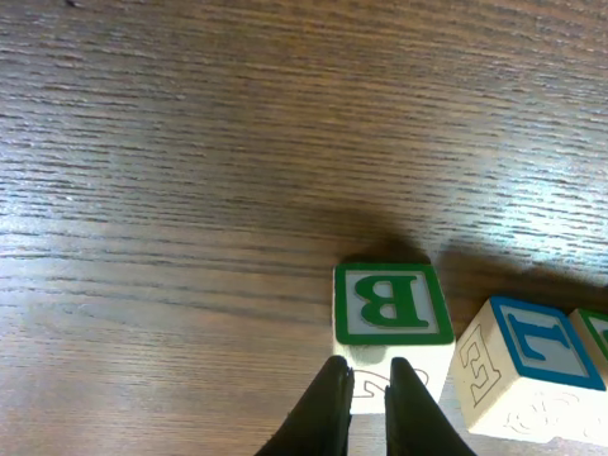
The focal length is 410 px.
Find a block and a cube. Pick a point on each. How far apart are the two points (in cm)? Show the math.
Block: pixel (390, 312), depth ≈ 10.2 cm
Cube: pixel (528, 385), depth ≈ 11.0 cm
Gap across the image ≈ 4.3 cm
Depth gap = 11.0 − 10.2 = 0.8 cm
Straight-line distance = √(gap across the image² + depth gap²) = √(4.3² + 0.8²) = 4.4 cm
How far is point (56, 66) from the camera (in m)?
0.09
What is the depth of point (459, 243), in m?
0.12
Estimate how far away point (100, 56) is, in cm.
8.4
